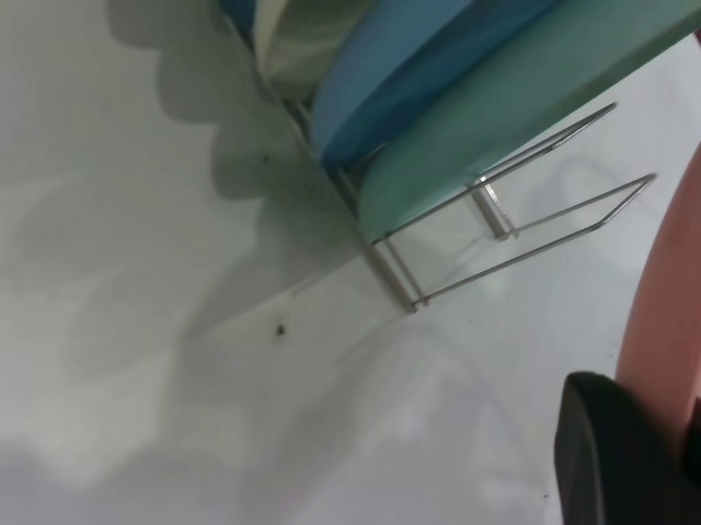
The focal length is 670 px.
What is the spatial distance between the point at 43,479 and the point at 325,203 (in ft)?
0.542

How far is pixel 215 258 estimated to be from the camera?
0.281 meters

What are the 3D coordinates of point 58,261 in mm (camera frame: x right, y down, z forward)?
(-109, -3, 247)

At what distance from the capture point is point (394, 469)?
0.998 ft

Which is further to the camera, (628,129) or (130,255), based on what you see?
(628,129)

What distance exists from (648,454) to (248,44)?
262 mm

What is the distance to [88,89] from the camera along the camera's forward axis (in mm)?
269

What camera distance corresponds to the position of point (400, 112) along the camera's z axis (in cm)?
23.5

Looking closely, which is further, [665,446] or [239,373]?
[239,373]

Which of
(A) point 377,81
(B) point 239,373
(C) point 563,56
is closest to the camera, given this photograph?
(C) point 563,56

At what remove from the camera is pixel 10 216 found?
24.1 centimetres

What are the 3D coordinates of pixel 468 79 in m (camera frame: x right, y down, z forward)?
(0.033, -0.058, 0.202)

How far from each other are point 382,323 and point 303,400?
5.7 cm

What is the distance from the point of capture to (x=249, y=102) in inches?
12.22

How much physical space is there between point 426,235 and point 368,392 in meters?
0.091

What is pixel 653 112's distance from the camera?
51.3 centimetres

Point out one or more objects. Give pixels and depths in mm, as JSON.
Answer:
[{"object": "green plate", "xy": [526, 108], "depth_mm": 183}]

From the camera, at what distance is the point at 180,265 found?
0.272m
